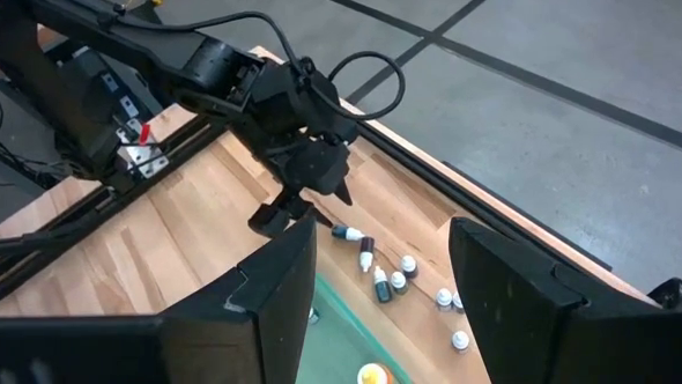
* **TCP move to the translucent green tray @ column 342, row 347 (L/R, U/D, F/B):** Left by 0.03 m, down by 0.31 m, forward by 0.27 m.
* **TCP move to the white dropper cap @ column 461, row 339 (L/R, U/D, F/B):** Right by 0.11 m, down by 0.28 m, forward by 0.24 m.
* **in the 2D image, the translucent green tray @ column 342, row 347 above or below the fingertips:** Below.
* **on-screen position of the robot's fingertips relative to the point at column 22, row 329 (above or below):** Above.
